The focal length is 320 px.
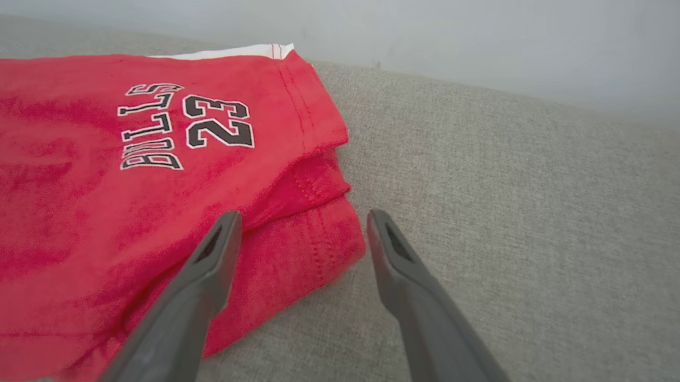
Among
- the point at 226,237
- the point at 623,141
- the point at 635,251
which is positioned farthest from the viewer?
the point at 623,141

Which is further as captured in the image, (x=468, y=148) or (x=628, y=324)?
(x=468, y=148)

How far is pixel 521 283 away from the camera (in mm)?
130

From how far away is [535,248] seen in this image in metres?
0.141

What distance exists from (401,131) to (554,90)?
0.747ft

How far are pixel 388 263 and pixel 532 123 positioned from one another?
0.545ft

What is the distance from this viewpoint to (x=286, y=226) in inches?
4.70

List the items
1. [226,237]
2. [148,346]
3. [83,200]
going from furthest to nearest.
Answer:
[83,200], [226,237], [148,346]

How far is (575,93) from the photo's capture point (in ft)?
1.027

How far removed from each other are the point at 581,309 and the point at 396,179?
0.088 meters

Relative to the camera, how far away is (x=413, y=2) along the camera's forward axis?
288 mm

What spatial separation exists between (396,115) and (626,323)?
138 millimetres

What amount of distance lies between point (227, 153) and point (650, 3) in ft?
1.072

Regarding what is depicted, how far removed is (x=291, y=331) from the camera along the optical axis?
11.2 cm

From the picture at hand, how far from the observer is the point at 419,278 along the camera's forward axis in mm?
77

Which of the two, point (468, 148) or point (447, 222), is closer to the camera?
point (447, 222)

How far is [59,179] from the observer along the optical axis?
0.120 m

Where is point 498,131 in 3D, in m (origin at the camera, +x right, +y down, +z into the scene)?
(0.091, -0.034, 0.190)

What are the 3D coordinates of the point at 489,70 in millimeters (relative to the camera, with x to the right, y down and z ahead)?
(146, -118, 319)

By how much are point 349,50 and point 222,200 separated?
11.08 inches

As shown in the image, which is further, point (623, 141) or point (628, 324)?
point (623, 141)

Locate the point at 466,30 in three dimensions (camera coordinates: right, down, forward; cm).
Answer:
(11.6, -14.7, 29.6)

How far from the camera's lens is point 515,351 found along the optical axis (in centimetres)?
11.5
